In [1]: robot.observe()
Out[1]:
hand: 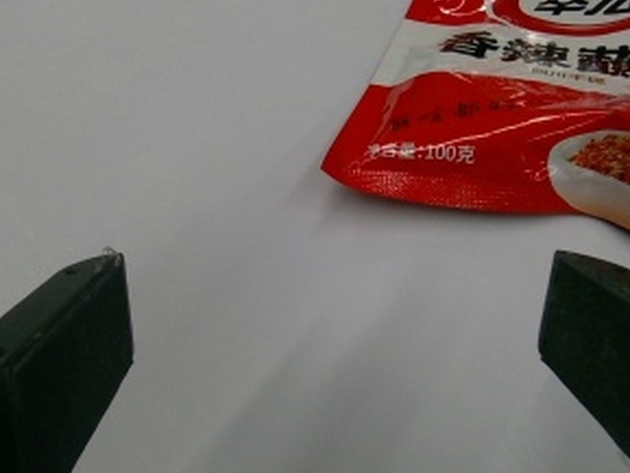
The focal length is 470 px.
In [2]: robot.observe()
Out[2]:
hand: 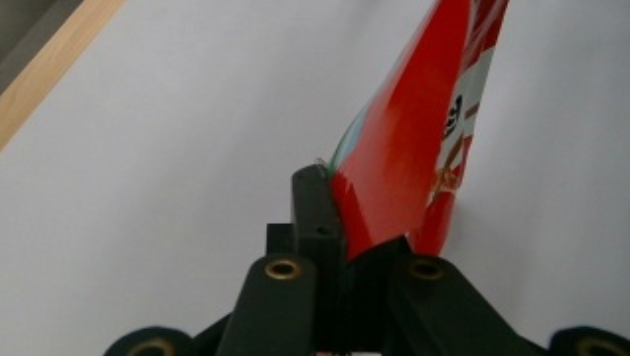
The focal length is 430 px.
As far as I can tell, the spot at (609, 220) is 0.273 metres from the camera.
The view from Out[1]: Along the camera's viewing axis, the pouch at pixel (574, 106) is 0.159 metres out.
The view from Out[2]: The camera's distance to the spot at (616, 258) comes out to 0.263 metres.
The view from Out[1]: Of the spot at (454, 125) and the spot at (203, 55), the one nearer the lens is the spot at (454, 125).
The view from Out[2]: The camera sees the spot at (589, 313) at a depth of 0.251 metres.
